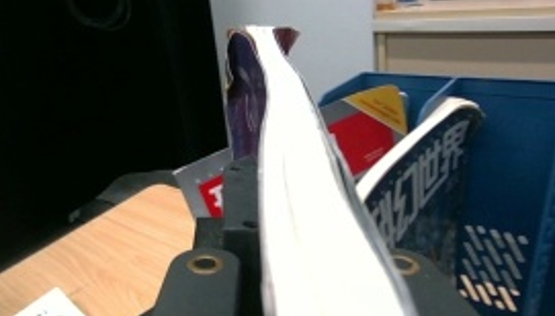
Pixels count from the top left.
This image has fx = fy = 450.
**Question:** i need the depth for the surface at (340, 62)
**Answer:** around 168.4 centimetres

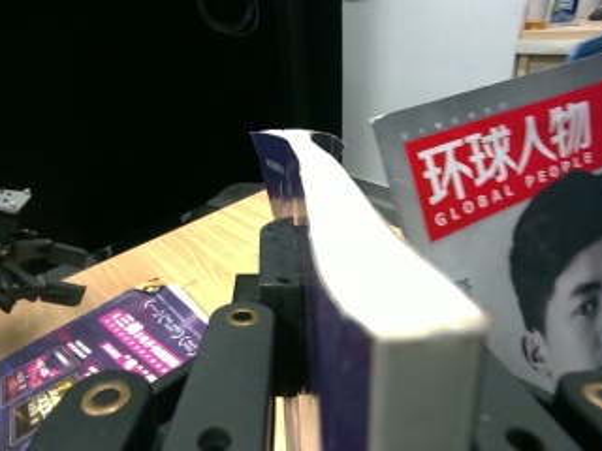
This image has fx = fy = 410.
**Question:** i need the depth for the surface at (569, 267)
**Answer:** around 24.1 centimetres

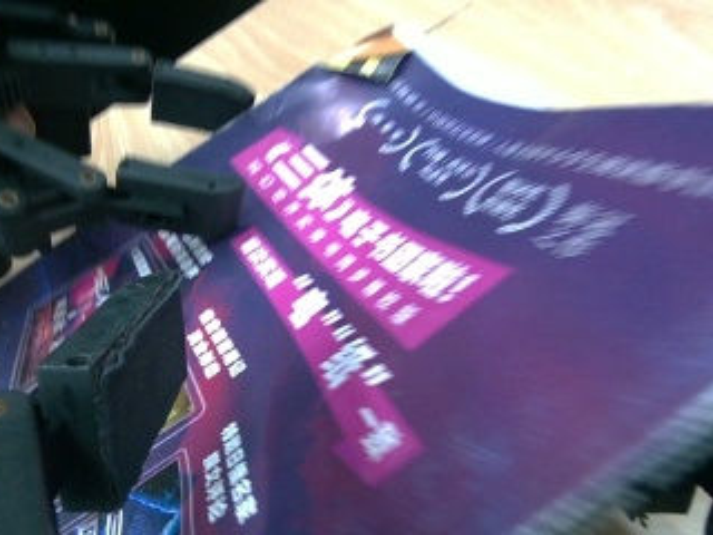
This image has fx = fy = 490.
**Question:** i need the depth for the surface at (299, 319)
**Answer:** around 13.3 centimetres

